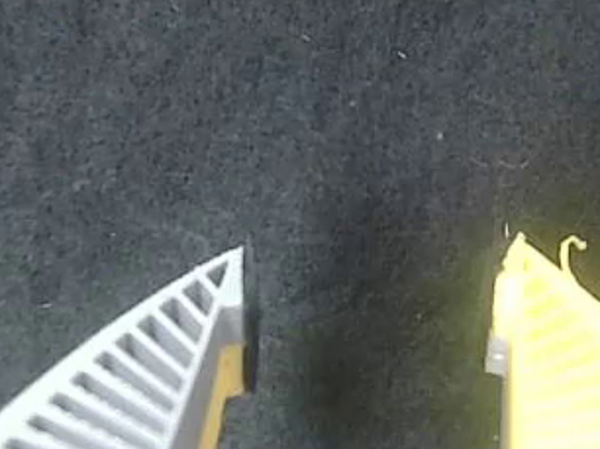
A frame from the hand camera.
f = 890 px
(1) Can you tell how far point <32, 79> is from the camera? A rough figure will do.
Solution: 15 cm
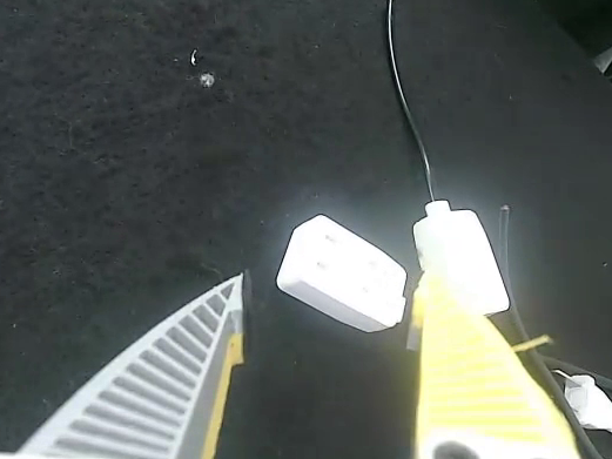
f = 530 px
(2) Can you tell how far point <259, 446> is from the camera? A rough figure will do.
Solution: 19 cm
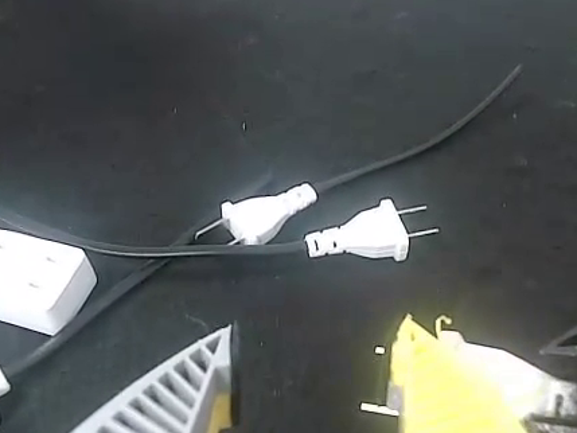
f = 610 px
(3) Can you tell how far point <285, 213> is from the camera? A rough figure will do.
Solution: 25 cm
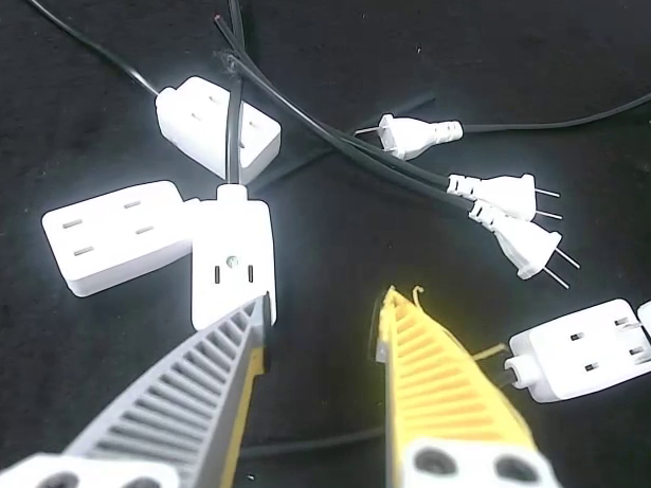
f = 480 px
(4) Can you tell how far point <308, 54> is from the camera? A rough figure will do.
Solution: 25 cm
